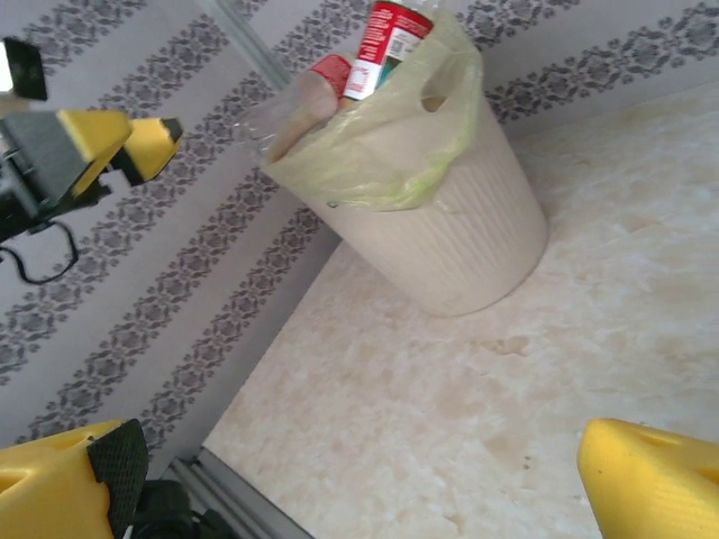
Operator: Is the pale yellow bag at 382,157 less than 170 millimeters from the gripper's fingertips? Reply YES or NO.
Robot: NO
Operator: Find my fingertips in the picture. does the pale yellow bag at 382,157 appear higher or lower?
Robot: higher
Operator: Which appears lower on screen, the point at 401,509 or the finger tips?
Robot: the point at 401,509
